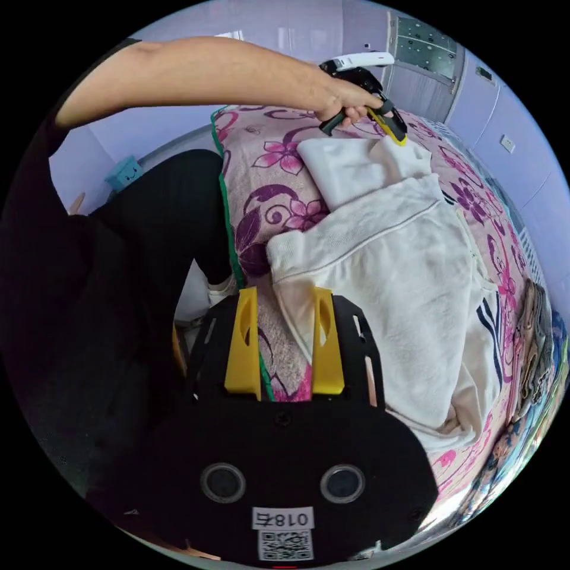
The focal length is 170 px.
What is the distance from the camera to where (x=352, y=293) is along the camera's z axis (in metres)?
0.142

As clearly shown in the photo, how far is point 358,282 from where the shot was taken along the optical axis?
0.469 ft

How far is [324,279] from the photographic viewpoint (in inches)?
5.56

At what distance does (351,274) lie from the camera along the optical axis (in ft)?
0.472
